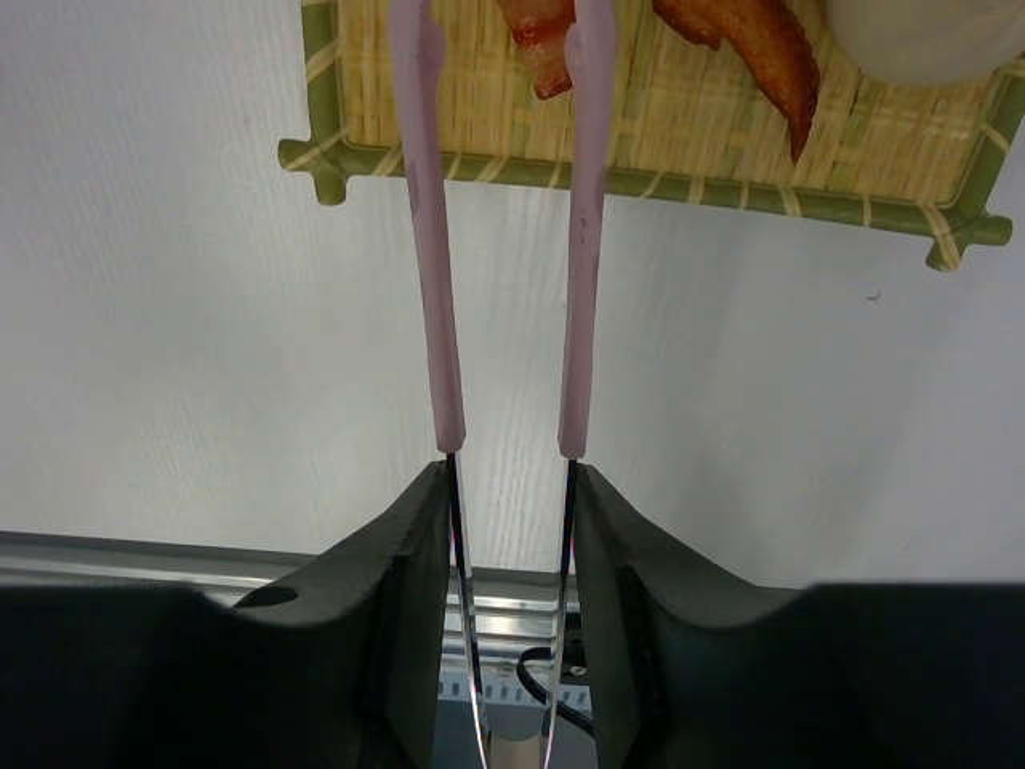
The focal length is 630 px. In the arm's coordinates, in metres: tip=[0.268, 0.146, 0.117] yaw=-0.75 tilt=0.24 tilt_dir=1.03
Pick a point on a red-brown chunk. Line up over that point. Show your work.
Red-brown chunk: at (542, 40)
Going straight down, the gripper lands at: (527, 271)
Gap right in the image ≈ 0.004 m
Gap up in the image ≈ 0.081 m
Image right, in the arm's axes = (cos(yaw), sin(yaw)) = (cos(-0.75), sin(-0.75)) = (0.732, -0.682)
Image up, in the arm's axes = (-sin(yaw), cos(yaw)) = (0.682, 0.732)
Move = gap right * image right + gap up * image up = 0.004 * (0.732, -0.682) + 0.081 * (0.682, 0.732) = (0.058, 0.057) m
New position = tip + move = (0.268, 0.146) + (0.058, 0.057) = (0.326, 0.203) m
Length of the move = sqrt(0.058^2 + 0.057^2) = 0.081 m
Already lined up (within 0.02 m)? 0.081 >= 0.02, so no
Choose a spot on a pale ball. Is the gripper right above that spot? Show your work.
Pale ball: at (929, 32)
Going straight down, the gripper lands at: (527, 271)
Gap right in the image ≈ 0.098 m
Gap up in the image ≈ 0.084 m
Image right, in the arm's axes = (cos(yaw), sin(yaw)) = (cos(-0.75), sin(-0.75)) = (0.732, -0.682)
Image up, in the arm's axes = (-sin(yaw), cos(yaw)) = (0.682, 0.732)
Move = gap right * image right + gap up * image up = 0.098 * (0.732, -0.682) + 0.084 * (0.682, 0.732) = (0.129, -0.005) m
New position = tip + move = (0.268, 0.146) + (0.129, -0.005) = (0.397, 0.141) m
Length of the move = sqrt(0.129^2 + (-0.005)^2) = 0.129 m
Lined up (within 0.02 m)? 0.129 >= 0.02, so no
